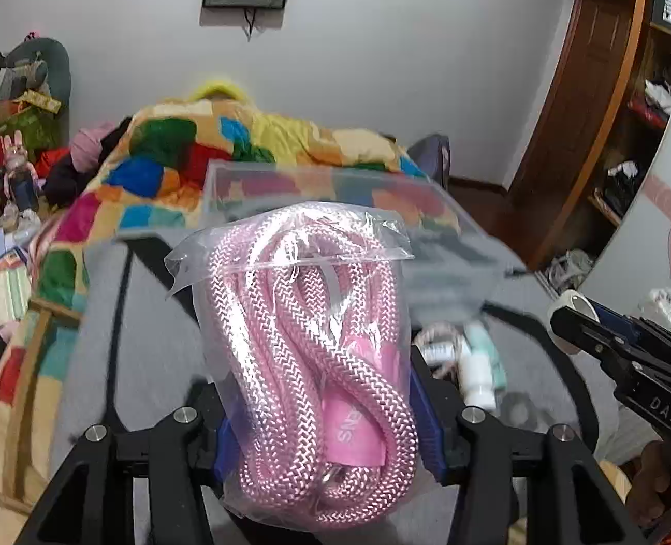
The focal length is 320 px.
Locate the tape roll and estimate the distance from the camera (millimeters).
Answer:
[571,302], 162 millimeters

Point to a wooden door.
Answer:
(584, 110)

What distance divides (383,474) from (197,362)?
172mm

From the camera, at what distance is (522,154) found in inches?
82.53

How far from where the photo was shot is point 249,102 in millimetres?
1480

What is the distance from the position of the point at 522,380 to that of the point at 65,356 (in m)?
0.517

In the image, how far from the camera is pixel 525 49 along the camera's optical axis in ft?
4.948

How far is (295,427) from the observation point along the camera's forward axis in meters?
0.076

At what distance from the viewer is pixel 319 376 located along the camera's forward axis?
86 mm

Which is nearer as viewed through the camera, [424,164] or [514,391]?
[514,391]

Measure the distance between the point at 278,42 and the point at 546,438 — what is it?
175.2 centimetres

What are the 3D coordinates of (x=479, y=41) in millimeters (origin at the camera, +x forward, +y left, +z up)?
(1448, -907, 1440)

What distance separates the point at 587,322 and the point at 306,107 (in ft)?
5.759

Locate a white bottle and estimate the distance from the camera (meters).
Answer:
(478, 379), 0.213 meters

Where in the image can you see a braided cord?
(434, 340)

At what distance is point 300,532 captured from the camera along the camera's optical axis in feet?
0.439

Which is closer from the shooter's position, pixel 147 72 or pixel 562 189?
pixel 147 72

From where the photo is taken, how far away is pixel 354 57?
1434 mm

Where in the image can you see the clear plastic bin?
[331,188]

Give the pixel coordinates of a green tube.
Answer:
(486,348)

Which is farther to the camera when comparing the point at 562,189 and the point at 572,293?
the point at 562,189

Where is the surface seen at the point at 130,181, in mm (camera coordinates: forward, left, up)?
(543, 424, 190)

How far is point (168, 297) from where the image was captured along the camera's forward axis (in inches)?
8.84
